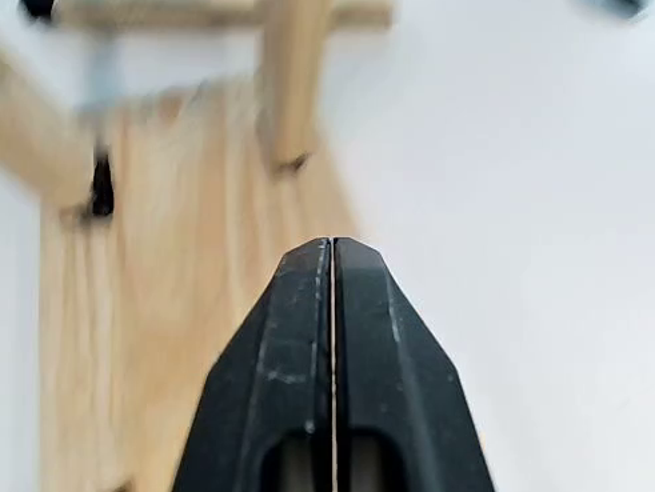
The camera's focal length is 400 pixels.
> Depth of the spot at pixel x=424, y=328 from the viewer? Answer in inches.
2.6 in
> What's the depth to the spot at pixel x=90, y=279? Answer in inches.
7.7 in
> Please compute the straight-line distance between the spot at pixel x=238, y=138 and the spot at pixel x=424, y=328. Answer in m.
0.197 m
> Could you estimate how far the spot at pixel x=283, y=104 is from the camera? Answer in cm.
19.2 cm
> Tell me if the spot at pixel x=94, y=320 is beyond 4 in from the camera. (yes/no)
yes
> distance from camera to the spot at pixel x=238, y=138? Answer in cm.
23.4 cm
